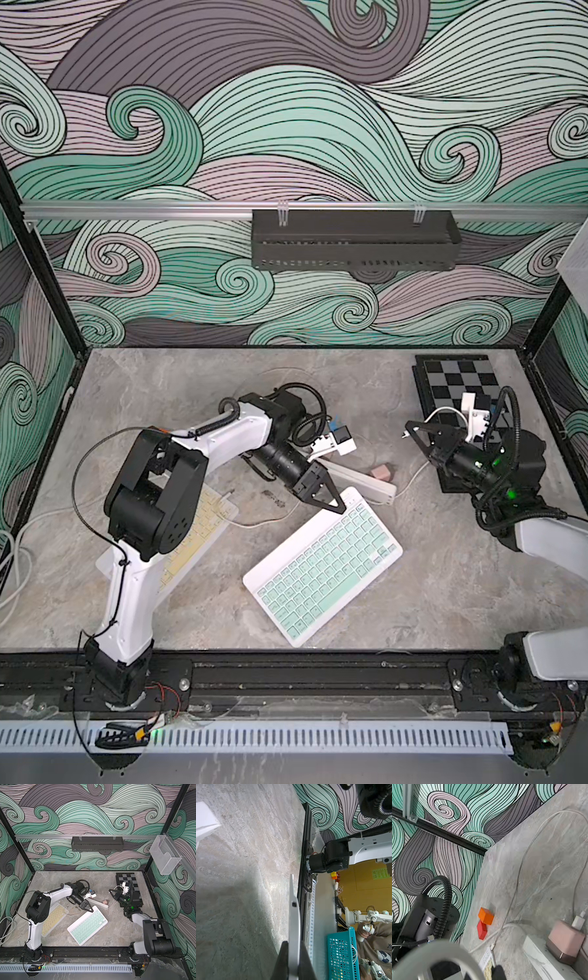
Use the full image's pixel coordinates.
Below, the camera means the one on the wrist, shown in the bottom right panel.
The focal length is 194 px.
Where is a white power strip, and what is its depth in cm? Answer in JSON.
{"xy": [559, 978], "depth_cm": 23.4}
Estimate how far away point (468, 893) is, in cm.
93.1
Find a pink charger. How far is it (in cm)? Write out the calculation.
Position in the image: (564, 941)
Endpoints: (557, 960), (574, 917)
Size in the image = √((574 - 557)² + (960 - 917)²) = 46 px
Real size ≈ 6.5 cm
Depth = focal length × real size / size in the image = 194 × 6.5 / 46 = 27.4 cm
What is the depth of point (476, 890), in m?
0.785
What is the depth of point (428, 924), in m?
0.284
